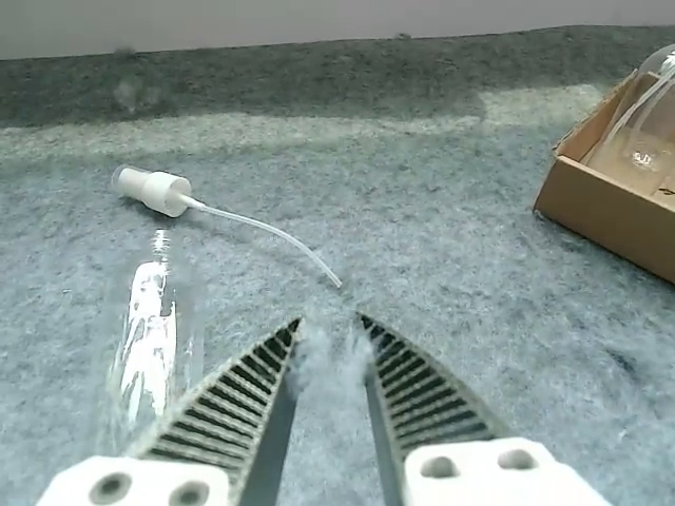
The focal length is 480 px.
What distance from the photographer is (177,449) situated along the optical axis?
0.085m

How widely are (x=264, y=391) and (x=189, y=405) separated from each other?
0.054 feet

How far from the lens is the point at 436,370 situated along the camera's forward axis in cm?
10.4

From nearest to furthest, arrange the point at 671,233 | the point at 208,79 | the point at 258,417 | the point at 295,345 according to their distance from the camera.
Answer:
the point at 258,417
the point at 295,345
the point at 671,233
the point at 208,79

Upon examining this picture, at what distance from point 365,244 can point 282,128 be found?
0.403 ft

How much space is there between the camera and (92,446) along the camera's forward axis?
187 mm

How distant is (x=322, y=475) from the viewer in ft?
0.607

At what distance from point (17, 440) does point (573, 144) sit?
0.319 m

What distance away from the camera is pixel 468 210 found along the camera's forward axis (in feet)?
0.962

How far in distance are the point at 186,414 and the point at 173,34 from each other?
1.275 feet

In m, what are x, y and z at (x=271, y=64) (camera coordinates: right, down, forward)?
(-0.055, -0.156, 0.400)

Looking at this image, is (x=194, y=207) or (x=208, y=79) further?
(x=208, y=79)

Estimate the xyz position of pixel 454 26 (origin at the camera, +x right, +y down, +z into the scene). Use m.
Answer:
(0.111, -0.213, 0.454)

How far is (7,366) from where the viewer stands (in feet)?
0.677

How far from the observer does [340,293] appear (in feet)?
0.801

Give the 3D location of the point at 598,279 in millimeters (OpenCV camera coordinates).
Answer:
(143, 15, 261)

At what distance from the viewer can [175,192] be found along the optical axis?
263mm

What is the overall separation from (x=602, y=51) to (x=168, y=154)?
0.410m

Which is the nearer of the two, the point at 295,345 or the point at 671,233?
the point at 295,345

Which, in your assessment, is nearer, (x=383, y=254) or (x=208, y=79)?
(x=383, y=254)

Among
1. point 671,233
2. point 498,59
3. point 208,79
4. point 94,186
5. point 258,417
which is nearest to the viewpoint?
point 258,417

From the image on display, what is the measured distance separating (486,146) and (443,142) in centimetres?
3.1

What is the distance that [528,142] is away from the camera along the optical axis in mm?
346
